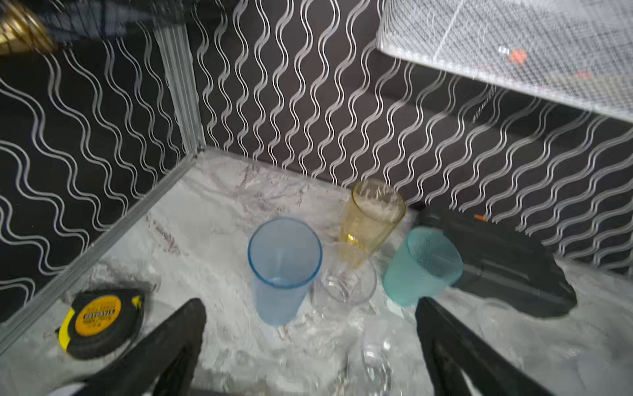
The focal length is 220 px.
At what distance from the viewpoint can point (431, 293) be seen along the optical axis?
12.24 inches

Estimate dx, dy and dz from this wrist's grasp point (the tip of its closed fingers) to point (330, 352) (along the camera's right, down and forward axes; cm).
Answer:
(2.6, 16.3, 21.0)

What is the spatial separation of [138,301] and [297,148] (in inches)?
15.43

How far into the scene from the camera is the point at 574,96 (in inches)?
10.16

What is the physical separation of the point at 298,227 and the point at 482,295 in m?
0.36

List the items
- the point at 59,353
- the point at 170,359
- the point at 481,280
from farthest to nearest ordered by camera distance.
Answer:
the point at 481,280 > the point at 59,353 > the point at 170,359

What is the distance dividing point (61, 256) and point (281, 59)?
1.586ft

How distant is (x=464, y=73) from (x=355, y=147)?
26.3cm

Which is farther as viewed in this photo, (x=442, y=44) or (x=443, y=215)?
(x=443, y=215)

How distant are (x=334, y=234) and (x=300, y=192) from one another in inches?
4.83

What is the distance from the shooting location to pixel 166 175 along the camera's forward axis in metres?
0.53

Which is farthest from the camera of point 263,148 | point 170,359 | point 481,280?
point 263,148

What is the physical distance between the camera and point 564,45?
236mm

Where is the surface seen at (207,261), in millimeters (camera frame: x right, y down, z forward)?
(-169, 113, 361)

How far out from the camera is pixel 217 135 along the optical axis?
0.57 m

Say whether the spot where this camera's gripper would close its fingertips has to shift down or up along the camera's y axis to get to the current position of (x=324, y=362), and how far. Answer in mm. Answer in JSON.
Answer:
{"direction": "down", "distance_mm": 169}

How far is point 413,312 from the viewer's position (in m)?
0.37

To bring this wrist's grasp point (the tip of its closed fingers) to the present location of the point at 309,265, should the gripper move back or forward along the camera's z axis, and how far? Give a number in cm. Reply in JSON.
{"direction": "forward", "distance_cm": 17.6}

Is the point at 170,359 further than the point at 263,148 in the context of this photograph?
No

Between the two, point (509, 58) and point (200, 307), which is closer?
point (200, 307)

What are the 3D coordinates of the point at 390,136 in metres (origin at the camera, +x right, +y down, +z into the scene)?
(0.170, -0.103, 0.479)

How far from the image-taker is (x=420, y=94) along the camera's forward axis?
0.42m

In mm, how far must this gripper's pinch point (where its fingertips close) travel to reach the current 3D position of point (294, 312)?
223

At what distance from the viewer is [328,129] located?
50.1 cm

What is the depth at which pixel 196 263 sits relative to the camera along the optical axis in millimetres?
354

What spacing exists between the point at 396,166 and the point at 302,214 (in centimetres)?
24.2

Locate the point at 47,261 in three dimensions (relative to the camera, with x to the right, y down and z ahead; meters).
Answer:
(-0.394, 0.106, 0.331)
